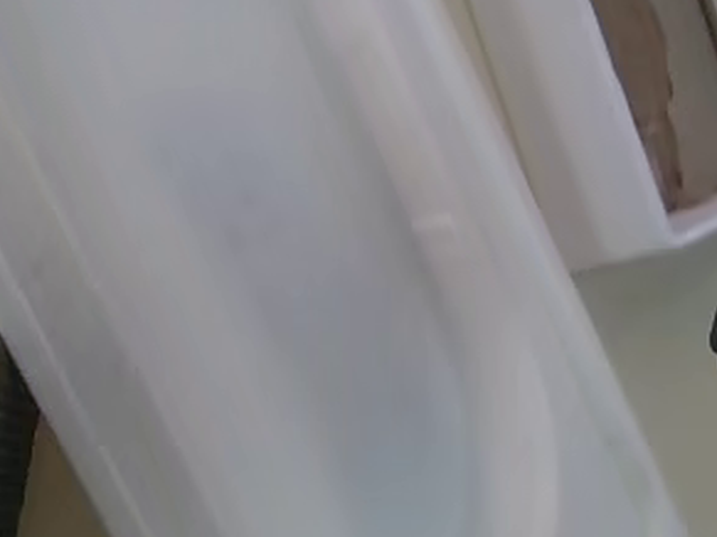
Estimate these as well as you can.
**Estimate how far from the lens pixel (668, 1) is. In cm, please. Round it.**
Approximately 23 cm.

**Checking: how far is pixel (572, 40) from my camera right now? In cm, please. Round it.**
Approximately 17 cm.

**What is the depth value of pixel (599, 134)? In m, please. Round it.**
Approximately 0.17 m.

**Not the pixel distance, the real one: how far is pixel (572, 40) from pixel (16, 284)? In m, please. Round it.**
Approximately 0.12 m.

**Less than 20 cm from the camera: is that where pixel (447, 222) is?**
Yes.

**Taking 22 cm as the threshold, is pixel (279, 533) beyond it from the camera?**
No.

